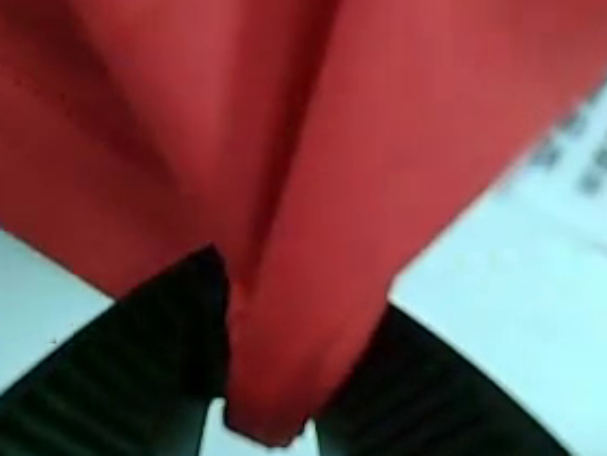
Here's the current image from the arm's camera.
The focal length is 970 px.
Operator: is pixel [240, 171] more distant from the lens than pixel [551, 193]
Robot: No.
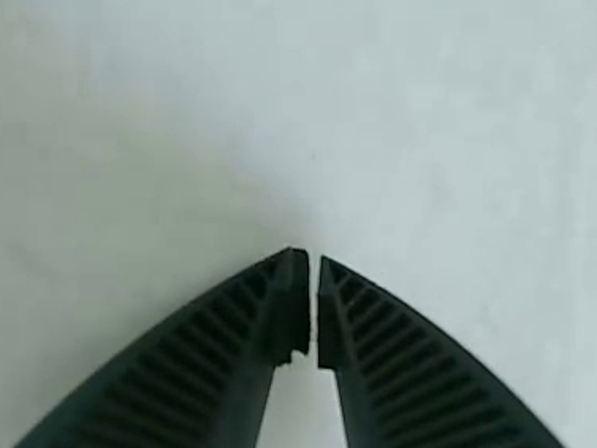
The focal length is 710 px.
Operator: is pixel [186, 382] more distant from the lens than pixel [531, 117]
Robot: No.
